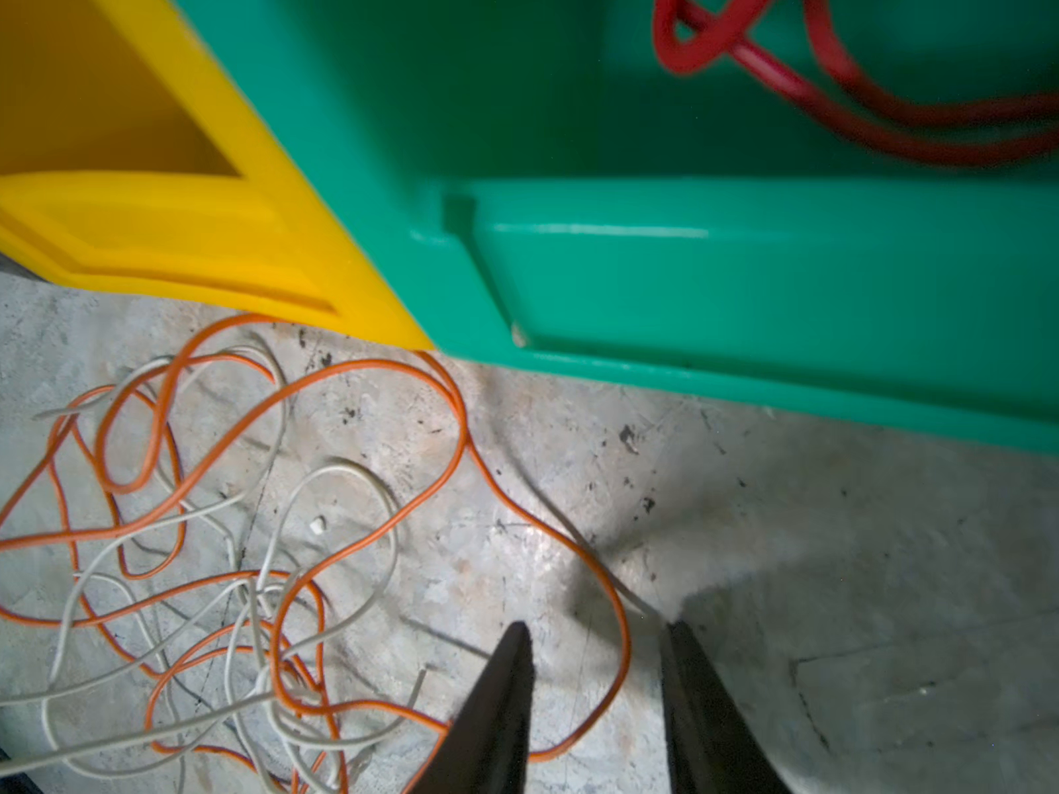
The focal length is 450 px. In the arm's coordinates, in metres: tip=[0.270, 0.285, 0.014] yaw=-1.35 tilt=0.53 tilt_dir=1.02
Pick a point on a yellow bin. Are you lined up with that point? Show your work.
Yellow bin: at (128, 194)
Going straight down, the gripper lands at: (603, 622)
Offset right in the image ≈ -0.067 m
Offset up in the image ≈ 0.083 m
Image right, in the arm's axes = (cos(yaw), sin(yaw)) = (cos(-1.35), sin(-1.35)) = (0.219, -0.976)
Image up, in the arm's axes = (-sin(yaw), cos(yaw)) = (0.976, 0.219)
Move = offset right × image right + offset up × image up = -0.067 × (0.219, -0.976) + 0.083 × (0.976, 0.219) = (0.066, 0.084) m
Target = tip + move = (0.270, 0.285) + (0.066, 0.084) = (0.336, 0.369) m
Distance to move = √(0.066² + 0.084²) = 0.107 m
Lined up (within 0.02 m)? 0.107 ≥ 0.02, so no
